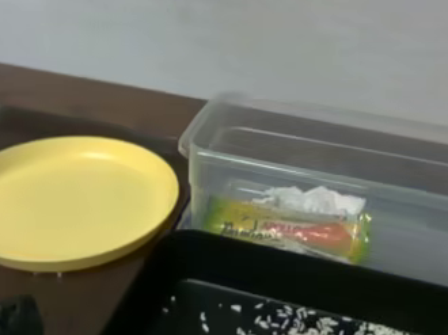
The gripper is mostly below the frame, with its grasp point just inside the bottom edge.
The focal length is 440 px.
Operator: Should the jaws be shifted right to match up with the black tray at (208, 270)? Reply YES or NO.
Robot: NO
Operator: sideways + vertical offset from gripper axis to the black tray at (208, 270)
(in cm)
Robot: 3.1 cm to the left and 13.1 cm down
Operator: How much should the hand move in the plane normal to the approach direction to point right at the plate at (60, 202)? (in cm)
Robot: 16.7 cm to the left and 11.7 cm down
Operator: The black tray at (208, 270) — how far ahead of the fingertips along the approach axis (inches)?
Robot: 7.5 in
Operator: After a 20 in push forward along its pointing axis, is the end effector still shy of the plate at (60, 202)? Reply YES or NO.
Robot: NO
